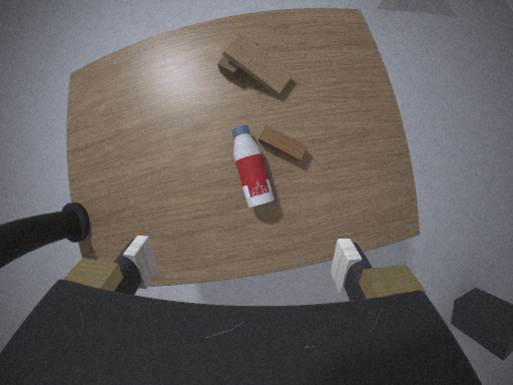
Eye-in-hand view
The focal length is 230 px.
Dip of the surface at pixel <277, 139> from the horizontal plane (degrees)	1
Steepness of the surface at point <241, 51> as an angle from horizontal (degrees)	24
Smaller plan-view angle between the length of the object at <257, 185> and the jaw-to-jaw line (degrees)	74
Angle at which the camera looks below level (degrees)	89
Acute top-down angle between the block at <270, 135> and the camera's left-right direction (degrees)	27
